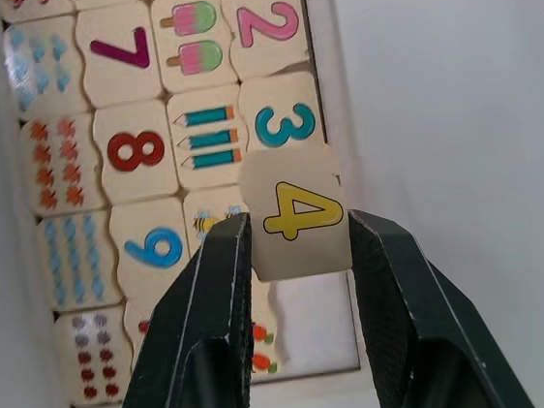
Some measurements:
> Find the distance between the surface at (343, 247) and the camera. Measure in metres.
Roughly 0.10 m.
> How far does the surface at (30, 333) lie from the point of view of this shot (metres)?
Roughly 0.15 m.
> How far apart are the surface at (343, 247) and the surface at (88, 140) in real space, point to point (metres)?
Roughly 0.10 m.
> Looking at this photo, what's the depth of the surface at (31, 298) (metres)?
Roughly 0.14 m.
> Would you say the surface at (101, 209) lies more than 0.2 m from where the camera is?
No.
